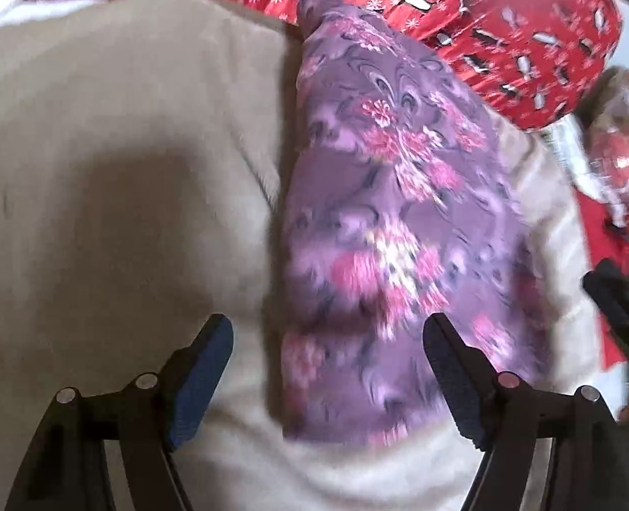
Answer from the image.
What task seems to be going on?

Handling or folding fabric items

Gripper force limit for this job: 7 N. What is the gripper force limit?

7 N

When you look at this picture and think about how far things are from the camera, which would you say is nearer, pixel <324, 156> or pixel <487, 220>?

pixel <324, 156>

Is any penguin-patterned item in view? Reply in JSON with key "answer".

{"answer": "yes"}

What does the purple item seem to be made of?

Smooth, shiny fabric

